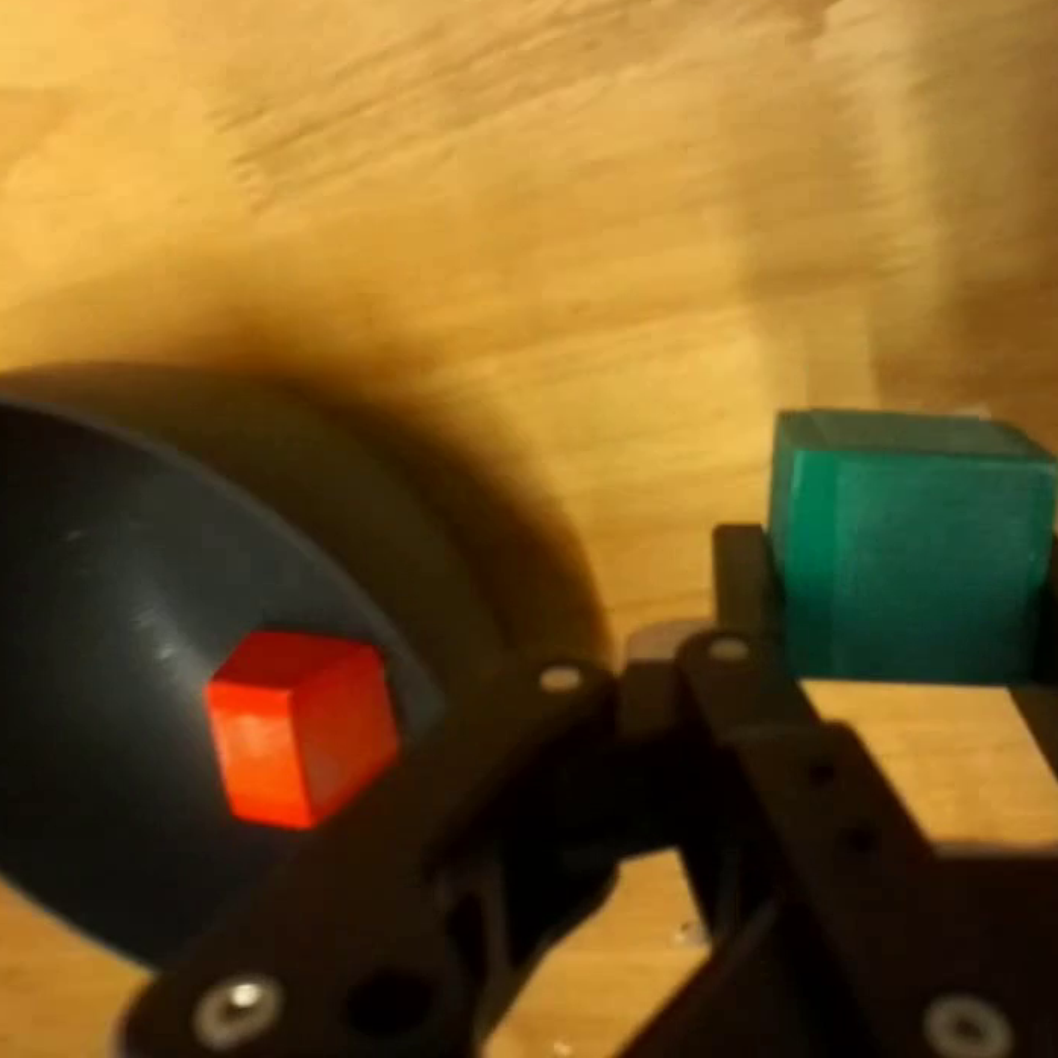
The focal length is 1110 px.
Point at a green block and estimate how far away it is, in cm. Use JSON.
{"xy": [920, 557], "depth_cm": 14.7}
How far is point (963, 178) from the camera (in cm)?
19.8
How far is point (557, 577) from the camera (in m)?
0.269
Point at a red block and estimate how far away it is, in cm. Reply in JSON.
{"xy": [301, 729], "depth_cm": 27.5}
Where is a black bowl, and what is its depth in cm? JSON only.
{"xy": [22, 620], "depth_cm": 29.0}
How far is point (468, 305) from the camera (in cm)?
23.8
